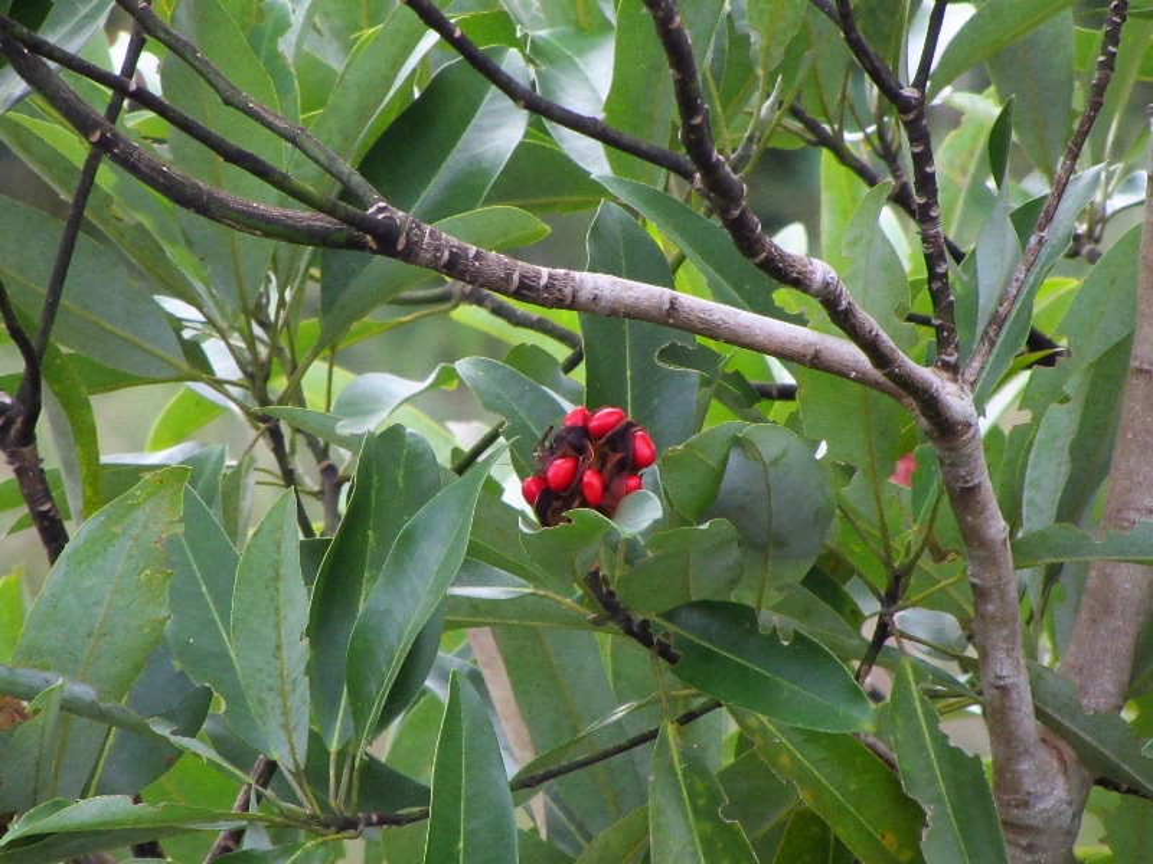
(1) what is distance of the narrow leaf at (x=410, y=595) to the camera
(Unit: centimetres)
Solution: 60 centimeters
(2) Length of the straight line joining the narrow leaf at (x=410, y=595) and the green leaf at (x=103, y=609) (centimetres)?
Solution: 13 centimeters
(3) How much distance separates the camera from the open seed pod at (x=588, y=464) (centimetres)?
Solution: 58 centimeters
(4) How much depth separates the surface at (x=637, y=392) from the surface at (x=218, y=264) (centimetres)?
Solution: 12 centimeters
